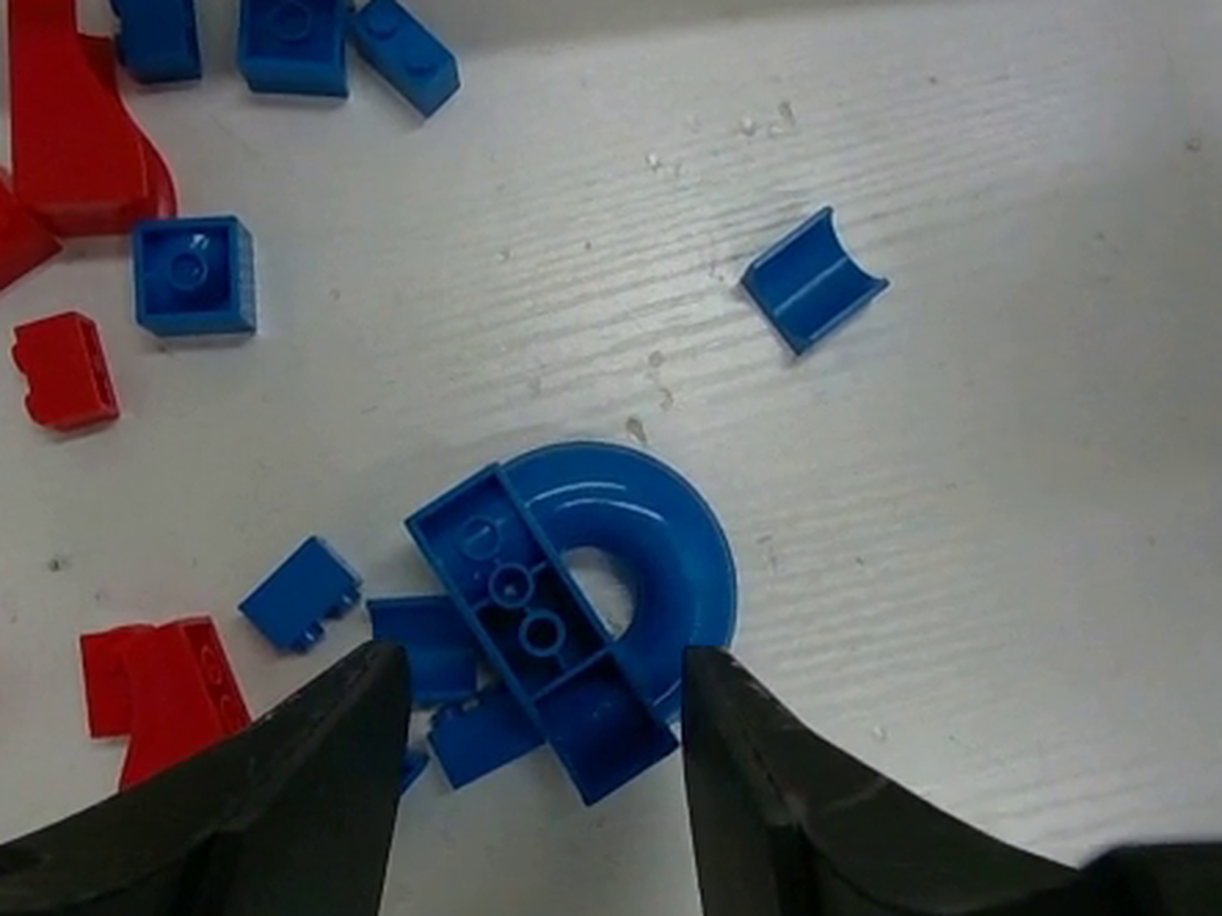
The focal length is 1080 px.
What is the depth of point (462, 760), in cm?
16.3
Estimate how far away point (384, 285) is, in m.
0.171
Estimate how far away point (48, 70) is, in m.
0.155
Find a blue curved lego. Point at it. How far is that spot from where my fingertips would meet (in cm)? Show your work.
Where the fingertips would meet: at (557, 669), depth ~ 14.9 cm
Blue curved lego: at (804, 280), depth ~ 16.9 cm
Ahead = object depth - fingertip depth = 16.9 - 14.9 = 2.0 cm
Right of the fingertips ~ 3.8 cm
Down from the fingertips ~ -5.9 cm
Distance = sqrt(ahead**2 + right**2 + down**2) = sqrt(2.0**2 + 3.8**2 + (-5.9)**2) = 7.3 cm
